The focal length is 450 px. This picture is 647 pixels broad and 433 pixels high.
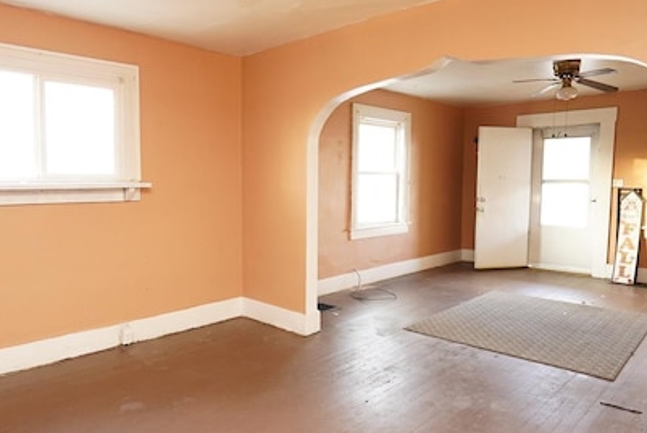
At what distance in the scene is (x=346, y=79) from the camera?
11.4 ft

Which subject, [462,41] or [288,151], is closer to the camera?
[462,41]

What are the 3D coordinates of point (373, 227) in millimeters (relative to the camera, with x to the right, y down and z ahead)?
(573, 128, 5784)

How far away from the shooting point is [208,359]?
3214 mm

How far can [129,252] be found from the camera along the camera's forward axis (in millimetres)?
3379

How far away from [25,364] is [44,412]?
0.68 metres

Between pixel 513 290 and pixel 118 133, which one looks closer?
pixel 118 133

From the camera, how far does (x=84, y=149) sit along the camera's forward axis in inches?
121

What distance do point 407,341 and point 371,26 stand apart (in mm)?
2417

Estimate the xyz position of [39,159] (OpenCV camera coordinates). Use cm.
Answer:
(-193, -39, 282)

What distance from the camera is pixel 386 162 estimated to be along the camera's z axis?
19.9 feet

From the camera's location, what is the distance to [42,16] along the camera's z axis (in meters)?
2.78

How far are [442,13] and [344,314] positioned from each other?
8.91 feet

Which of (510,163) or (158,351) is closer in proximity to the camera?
(158,351)

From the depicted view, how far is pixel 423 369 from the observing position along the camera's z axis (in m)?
3.27

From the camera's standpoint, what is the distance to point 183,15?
2.98 metres

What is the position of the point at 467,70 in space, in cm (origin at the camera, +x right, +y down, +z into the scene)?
(139, -146, 481)

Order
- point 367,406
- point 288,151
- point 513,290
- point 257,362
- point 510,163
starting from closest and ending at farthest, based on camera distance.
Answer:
point 367,406 < point 257,362 < point 288,151 < point 513,290 < point 510,163

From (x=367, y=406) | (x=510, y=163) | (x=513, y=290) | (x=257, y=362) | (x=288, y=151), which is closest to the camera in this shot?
(x=367, y=406)

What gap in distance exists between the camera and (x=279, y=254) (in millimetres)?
3980

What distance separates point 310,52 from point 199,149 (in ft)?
4.02

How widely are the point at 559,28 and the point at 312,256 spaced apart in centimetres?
225

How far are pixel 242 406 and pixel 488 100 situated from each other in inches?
225
